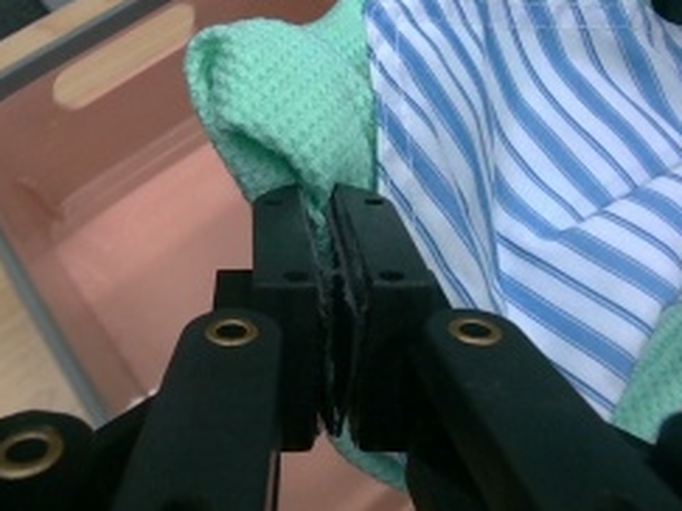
**Question:** the depth at the point at (582, 4)?
**Answer:** around 15.0 centimetres

**Question:** need distance the point at (68, 327) to the point at (582, 4)
**Answer:** around 19.7 centimetres

**Question:** Tell me how far into the scene the point at (192, 372) sits, measured from the camera.
**Answer:** around 6.6 centimetres

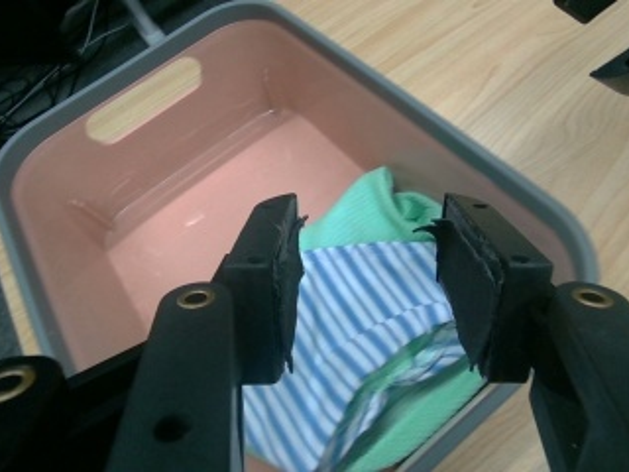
**Question:** the depth at the point at (576, 356)?
**Answer:** around 6.0 centimetres

**Question:** need distance the point at (95, 44) to the point at (162, 174)
**Answer:** around 172.0 centimetres

**Question:** Tell me how far into the scene the point at (535, 358) sits, measured from the camera.
**Answer:** around 7.7 centimetres

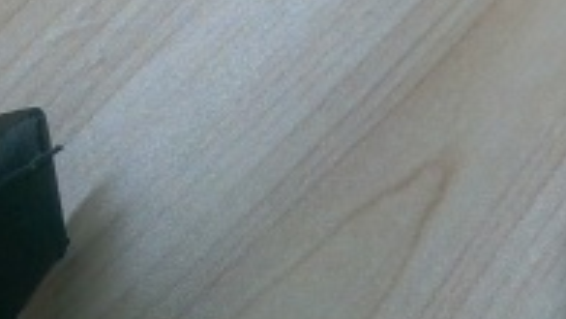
**Question:** the depth at the point at (33, 30)?
**Answer:** around 11.3 centimetres

**Question:** need distance the point at (428, 262) to the point at (224, 143)
**Answer:** around 3.7 centimetres

**Question:** Tell me how far into the scene the point at (547, 62) sits, measured from the camera.
**Answer:** around 10.6 centimetres

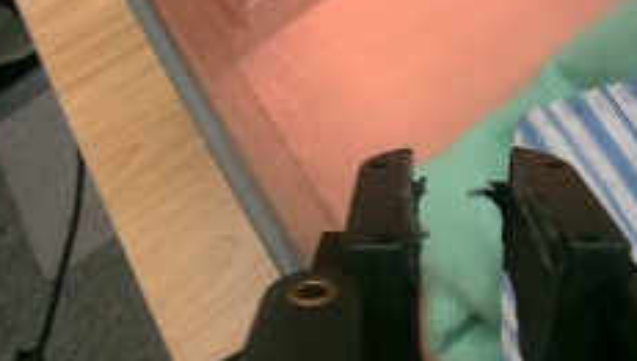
**Question:** the depth at the point at (627, 276)?
**Answer:** around 7.1 centimetres

**Question:** need distance the point at (572, 174) to the point at (34, 34)
**Answer:** around 29.3 centimetres

**Question:** Tell me how far into the scene the point at (500, 125) sits, measured from the camera.
**Answer:** around 19.9 centimetres

